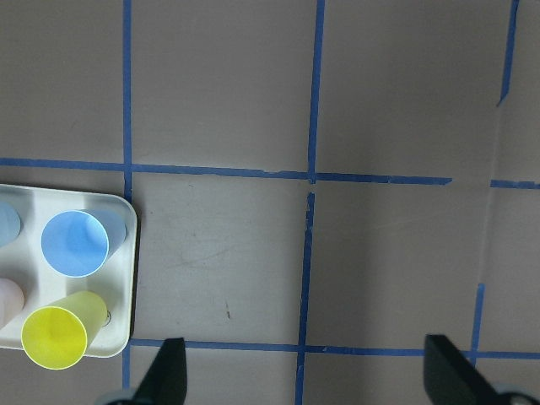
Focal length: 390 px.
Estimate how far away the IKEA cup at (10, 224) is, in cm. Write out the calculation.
Actual size ≈ 4.7 cm
Opposite edges: (10, 205), (10, 241)
Size in the image = 241 - 205 = 36 px
Distance = focal length × actual size / size in the image = 390 × 4.7 / 36 = 50.9 cm
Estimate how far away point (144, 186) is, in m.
0.518
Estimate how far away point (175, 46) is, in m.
0.495
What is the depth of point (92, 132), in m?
0.508
